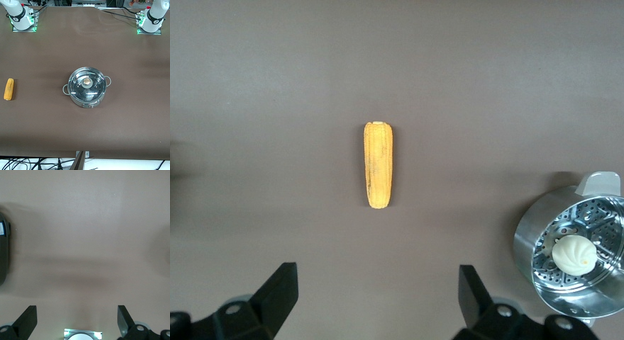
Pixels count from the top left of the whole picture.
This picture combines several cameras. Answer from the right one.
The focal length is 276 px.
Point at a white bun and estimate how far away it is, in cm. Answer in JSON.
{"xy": [572, 254], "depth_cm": 51.8}
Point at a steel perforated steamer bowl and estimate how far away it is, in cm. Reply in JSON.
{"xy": [528, 249], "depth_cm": 49.5}
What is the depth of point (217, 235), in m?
0.538
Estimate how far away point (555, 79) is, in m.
0.495
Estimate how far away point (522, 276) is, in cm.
57.5
